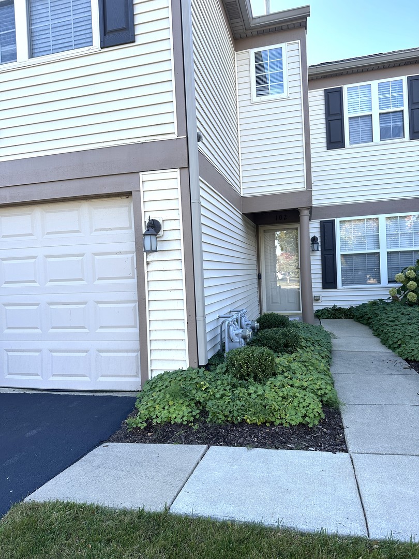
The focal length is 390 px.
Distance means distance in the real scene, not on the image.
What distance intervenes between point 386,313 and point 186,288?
5.11 m

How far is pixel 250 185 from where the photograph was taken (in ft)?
24.6

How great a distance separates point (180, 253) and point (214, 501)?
98.9 inches

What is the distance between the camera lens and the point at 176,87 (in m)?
4.24

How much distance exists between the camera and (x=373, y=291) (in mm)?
9523

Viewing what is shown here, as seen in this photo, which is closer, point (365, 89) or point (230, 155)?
point (230, 155)

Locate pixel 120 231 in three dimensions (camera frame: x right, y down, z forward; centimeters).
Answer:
(-105, -57, 461)

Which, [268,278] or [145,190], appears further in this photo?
[268,278]

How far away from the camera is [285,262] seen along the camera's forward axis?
9.44 m

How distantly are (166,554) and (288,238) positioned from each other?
26.6ft

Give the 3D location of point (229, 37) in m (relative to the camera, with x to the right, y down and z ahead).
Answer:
(0.36, -4.42, 7.11)

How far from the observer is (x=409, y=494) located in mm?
2426

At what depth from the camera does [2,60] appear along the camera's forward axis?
16.1 ft

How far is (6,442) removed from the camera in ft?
11.3

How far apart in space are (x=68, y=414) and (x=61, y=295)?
1453 millimetres

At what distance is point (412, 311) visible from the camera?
707 centimetres

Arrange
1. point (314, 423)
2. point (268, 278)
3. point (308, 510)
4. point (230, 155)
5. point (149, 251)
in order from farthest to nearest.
1. point (268, 278)
2. point (230, 155)
3. point (149, 251)
4. point (314, 423)
5. point (308, 510)

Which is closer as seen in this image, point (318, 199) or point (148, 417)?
point (148, 417)

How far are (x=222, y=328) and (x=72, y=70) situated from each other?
12.0 feet

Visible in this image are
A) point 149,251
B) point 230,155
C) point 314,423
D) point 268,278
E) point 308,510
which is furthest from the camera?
point 268,278

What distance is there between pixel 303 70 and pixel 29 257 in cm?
591

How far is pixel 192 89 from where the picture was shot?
4301 millimetres

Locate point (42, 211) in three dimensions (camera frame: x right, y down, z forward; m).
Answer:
(-2.08, -0.84, 4.83)
